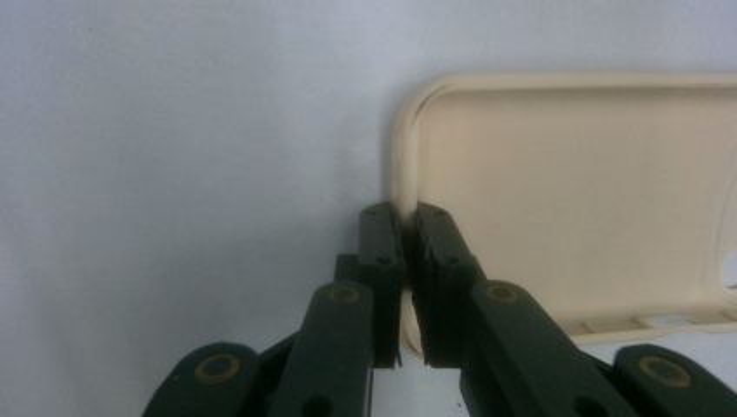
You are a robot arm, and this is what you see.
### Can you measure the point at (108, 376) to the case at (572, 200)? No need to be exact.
15 cm.

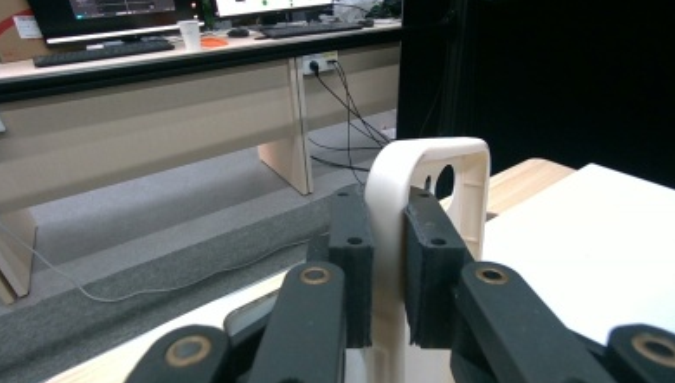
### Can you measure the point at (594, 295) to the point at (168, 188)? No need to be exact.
204 cm.

